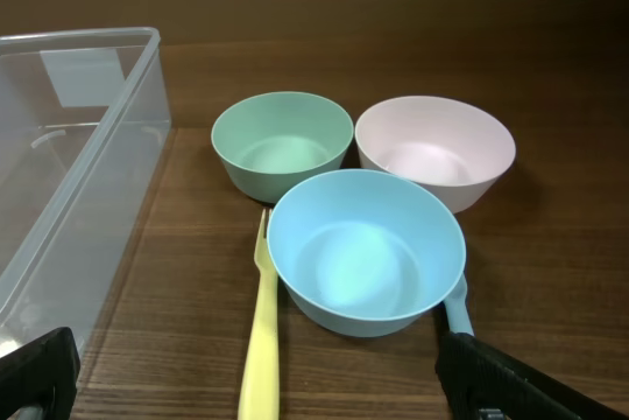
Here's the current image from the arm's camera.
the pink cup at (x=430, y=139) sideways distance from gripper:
right 15 centimeters
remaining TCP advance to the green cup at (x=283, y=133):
31 centimeters
